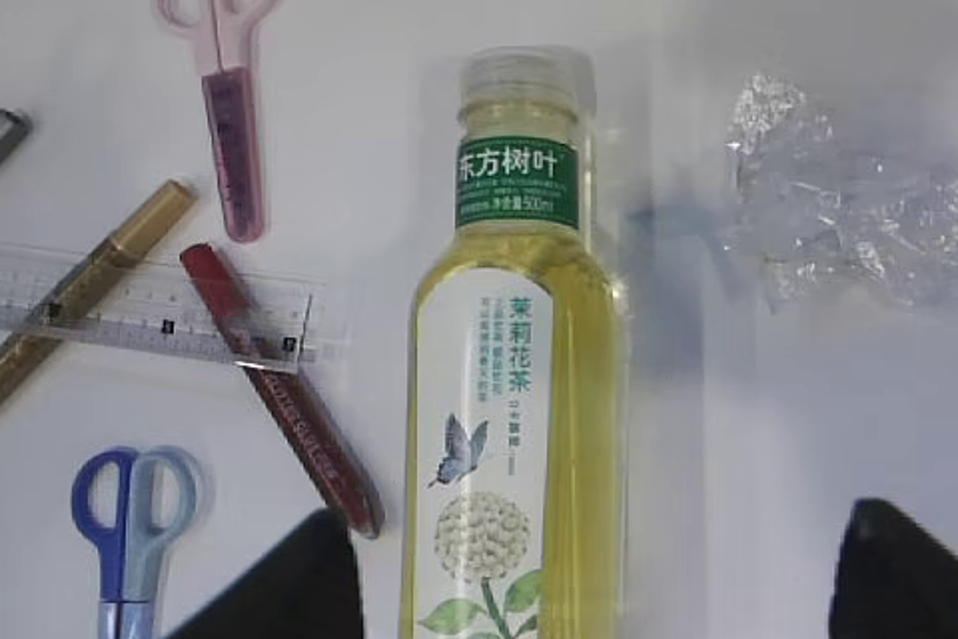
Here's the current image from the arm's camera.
How much distance separates the camera from the bottle at [513, 468]? I need it in m.
Answer:
0.282 meters.
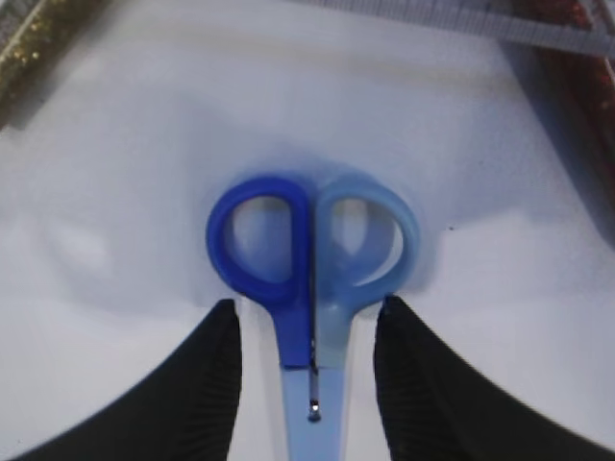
How much distance separates the camera from the ruler at [481, 18]? I need it in m.
Answer:
0.099 meters.
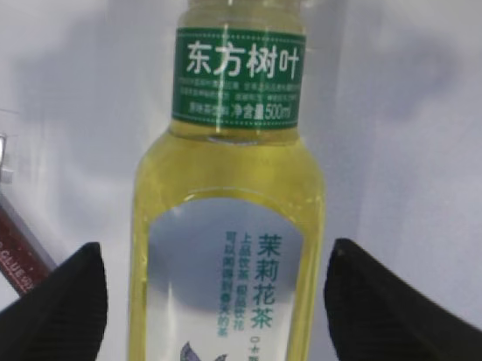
How much distance separates the camera from the bottle at [228, 216]? I need it in m.
Answer:
0.116 meters.
